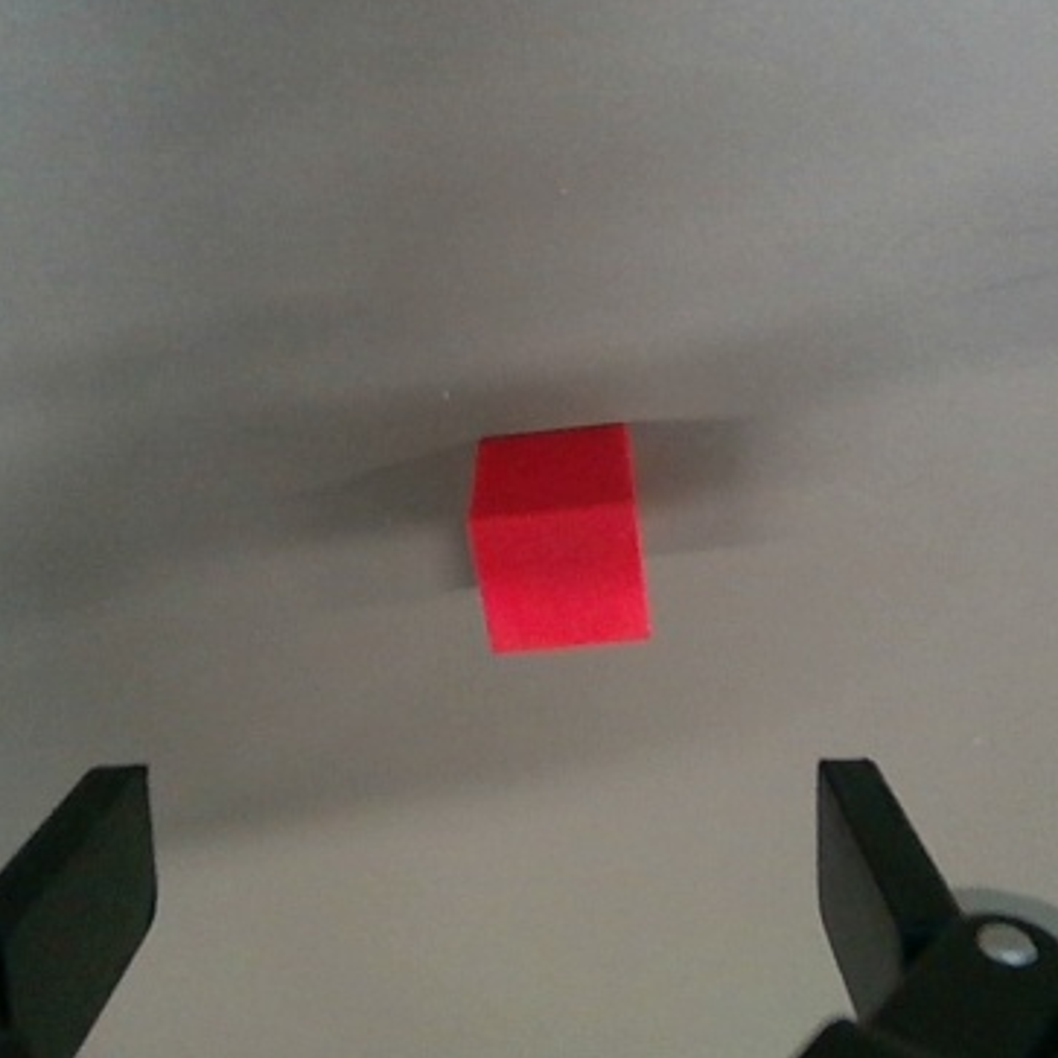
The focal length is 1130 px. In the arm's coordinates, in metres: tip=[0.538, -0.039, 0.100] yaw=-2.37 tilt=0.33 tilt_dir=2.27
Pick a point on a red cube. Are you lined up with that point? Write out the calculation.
Red cube: at (563, 543)
Spot straight below the gripper: (514, 478)
Error right in the image ≈ 0.011 m
Error up in the image ≈ -0.010 m
Image right, in the arm's axes = (cos(yaw), sin(yaw)) = (cos(-2.37), sin(-2.37)) = (-0.717, -0.697)
Image up, in the arm's axes = (-sin(yaw), cos(yaw)) = (0.697, -0.717)
Move = error right × image right + error up × image up = 0.011 × (-0.717, -0.697) + (-0.010) × (0.697, -0.717) = (-0.015, 0.000) m
Goal = tip + move = (0.538, -0.039) + (-0.015, 0.000) = (0.523, -0.039) m
Distance to move = √((-0.015)² + 0.000²) = 0.015 m
Lined up (within 0.02 m)? 0.015 < 0.02, so yes
